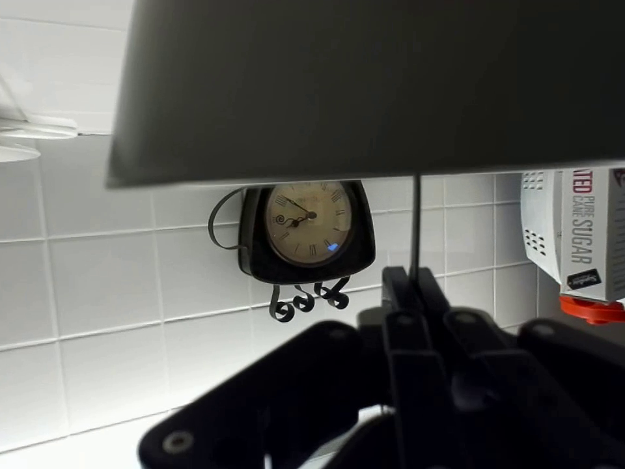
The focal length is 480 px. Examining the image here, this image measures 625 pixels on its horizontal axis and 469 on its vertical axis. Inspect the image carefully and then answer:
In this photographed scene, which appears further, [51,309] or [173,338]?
[173,338]

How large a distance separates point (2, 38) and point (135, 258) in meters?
0.37

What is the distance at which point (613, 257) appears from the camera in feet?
1.17

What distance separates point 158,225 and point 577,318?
77.1 centimetres

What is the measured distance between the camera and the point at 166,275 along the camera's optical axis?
0.58 metres

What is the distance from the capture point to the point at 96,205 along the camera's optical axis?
0.54m

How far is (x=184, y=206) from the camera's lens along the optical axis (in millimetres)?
580

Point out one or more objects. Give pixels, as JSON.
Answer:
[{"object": "bowl", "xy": [359, 92]}, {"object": "spoon", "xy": [416, 218]}]

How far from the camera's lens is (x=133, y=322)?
1.853 feet

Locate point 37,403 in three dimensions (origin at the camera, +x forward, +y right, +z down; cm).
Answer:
(52.9, -30.1, 18.5)

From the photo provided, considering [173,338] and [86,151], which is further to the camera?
[173,338]

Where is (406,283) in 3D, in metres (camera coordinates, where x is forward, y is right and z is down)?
(0.151, 0.030, 0.016)

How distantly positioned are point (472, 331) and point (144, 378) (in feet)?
1.75

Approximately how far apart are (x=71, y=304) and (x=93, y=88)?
1.003ft

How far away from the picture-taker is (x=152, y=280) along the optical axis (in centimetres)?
57.1

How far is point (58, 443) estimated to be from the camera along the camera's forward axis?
1.775 feet

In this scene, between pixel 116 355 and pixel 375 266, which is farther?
pixel 375 266

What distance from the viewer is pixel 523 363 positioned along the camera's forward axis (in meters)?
0.10
